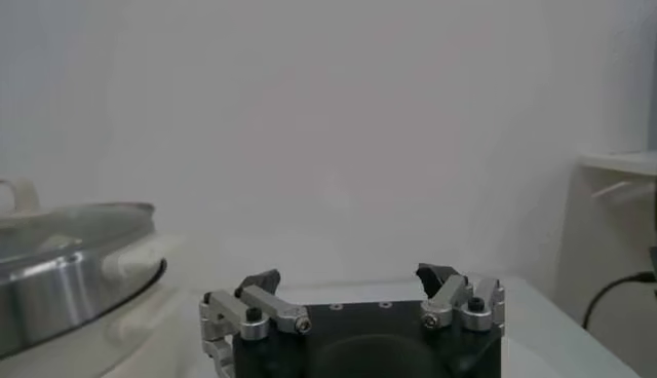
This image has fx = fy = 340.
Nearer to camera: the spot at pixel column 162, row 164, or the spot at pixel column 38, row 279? spot at pixel column 38, row 279
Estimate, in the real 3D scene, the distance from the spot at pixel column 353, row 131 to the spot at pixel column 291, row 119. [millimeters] 117
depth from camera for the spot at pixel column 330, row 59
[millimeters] 596
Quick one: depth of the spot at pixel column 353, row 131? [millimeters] 625
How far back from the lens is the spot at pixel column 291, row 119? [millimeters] 620
